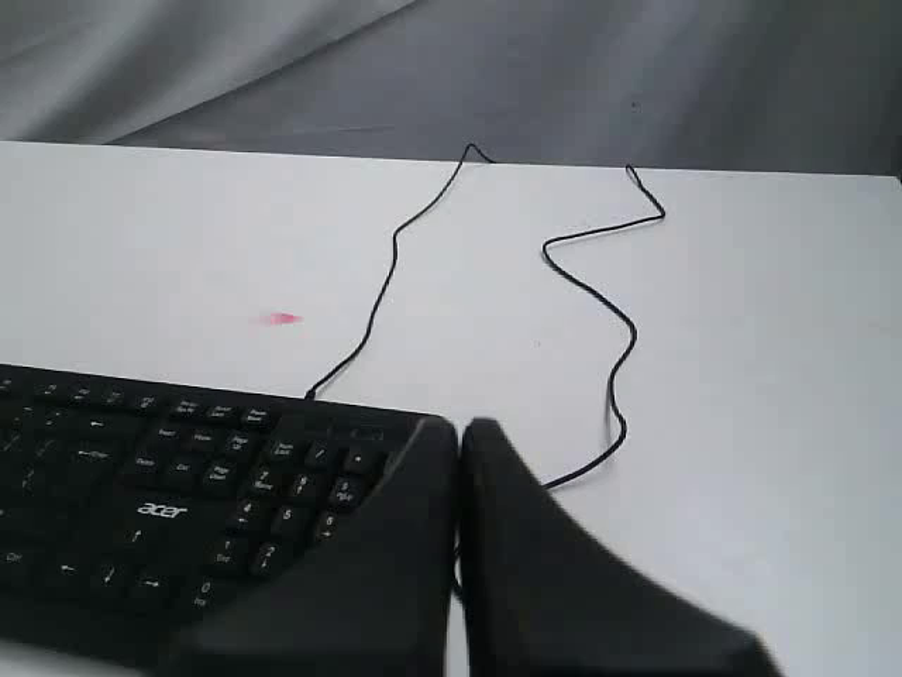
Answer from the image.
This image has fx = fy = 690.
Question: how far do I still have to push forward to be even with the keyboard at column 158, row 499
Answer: 16.3 centimetres

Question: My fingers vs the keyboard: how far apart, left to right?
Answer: Left by 13.0 centimetres

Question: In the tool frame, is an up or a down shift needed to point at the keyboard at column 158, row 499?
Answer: Down

